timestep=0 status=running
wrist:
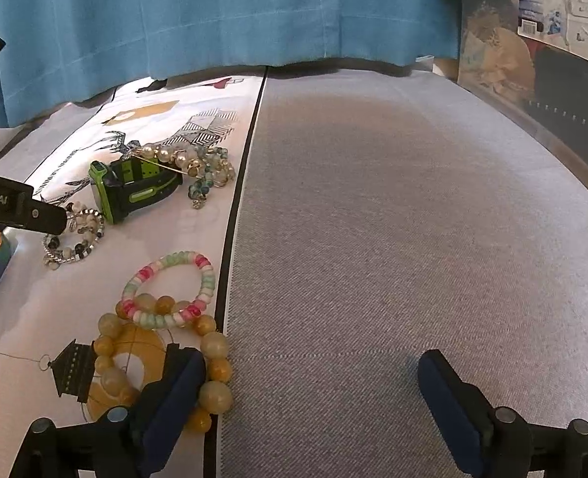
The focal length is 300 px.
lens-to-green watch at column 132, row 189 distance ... 18.4 cm
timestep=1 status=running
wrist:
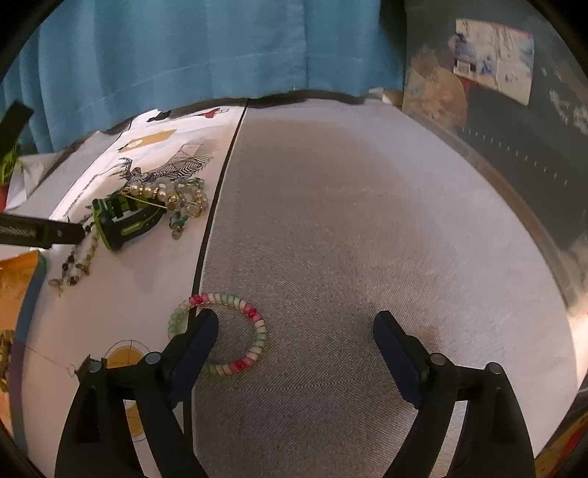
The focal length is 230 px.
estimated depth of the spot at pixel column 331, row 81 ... 39.1 cm
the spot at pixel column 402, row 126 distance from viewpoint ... 33.3 cm
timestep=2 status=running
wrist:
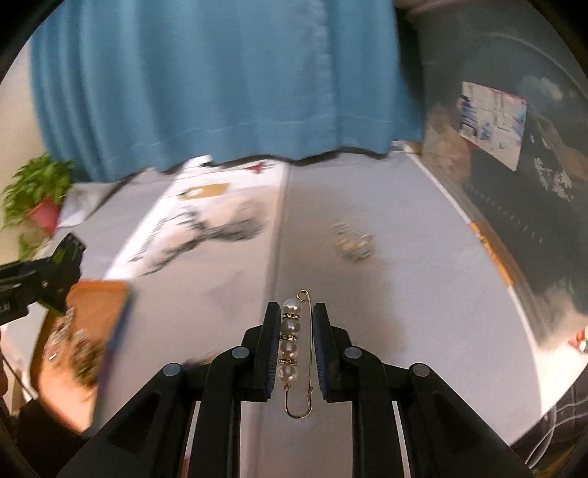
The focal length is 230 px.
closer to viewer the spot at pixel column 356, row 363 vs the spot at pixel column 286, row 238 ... The spot at pixel column 356, row 363
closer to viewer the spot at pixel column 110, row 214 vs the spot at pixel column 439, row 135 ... The spot at pixel column 439, row 135
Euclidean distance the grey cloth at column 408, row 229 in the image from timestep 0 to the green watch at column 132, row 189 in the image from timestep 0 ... 18.1 cm
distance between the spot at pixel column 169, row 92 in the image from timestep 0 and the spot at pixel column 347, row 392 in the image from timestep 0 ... 53.5 cm
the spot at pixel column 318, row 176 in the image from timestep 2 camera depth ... 47.9 cm
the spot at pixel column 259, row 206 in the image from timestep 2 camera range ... 41.1 cm
